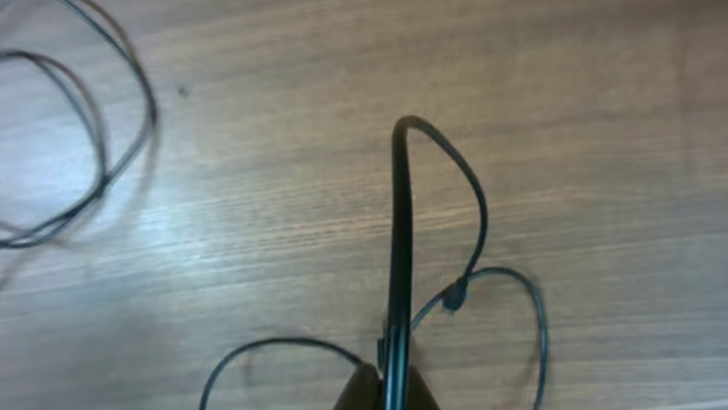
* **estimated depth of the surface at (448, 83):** 29.4 cm.
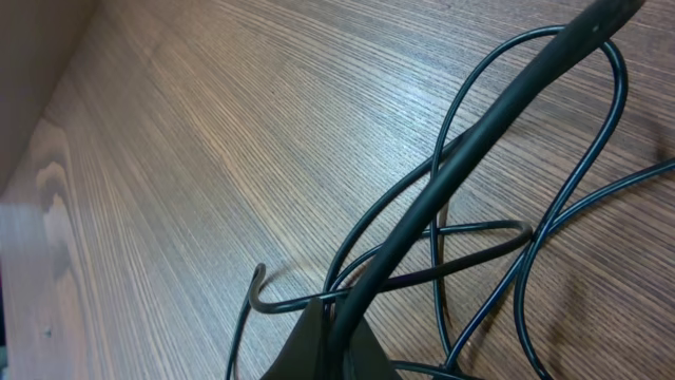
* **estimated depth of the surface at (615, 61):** 12.9 cm.
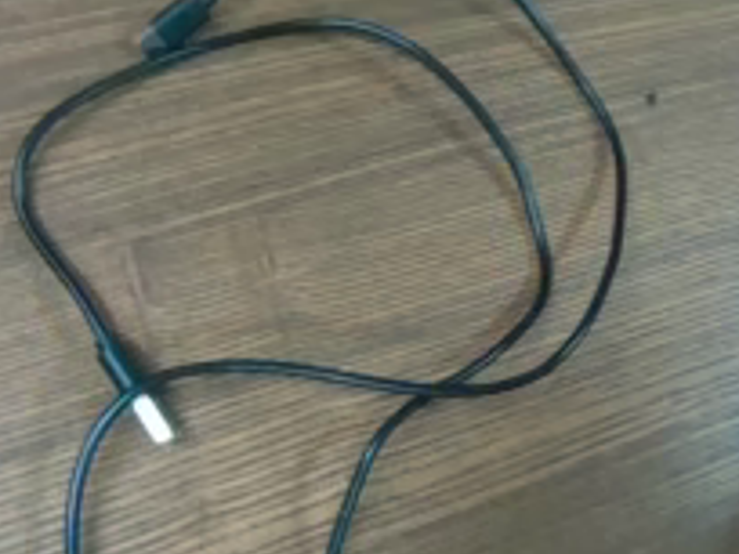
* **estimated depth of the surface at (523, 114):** 39.1 cm.
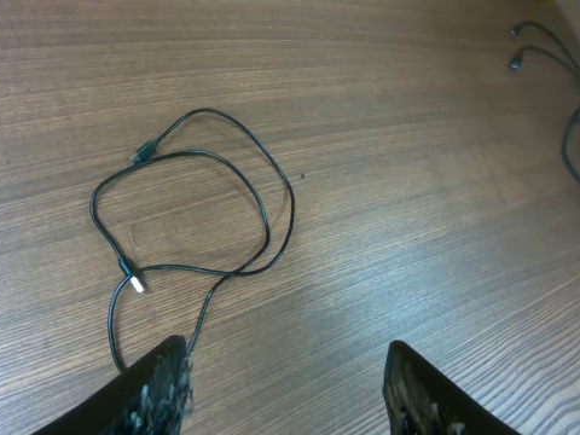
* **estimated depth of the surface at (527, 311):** 48.5 cm.
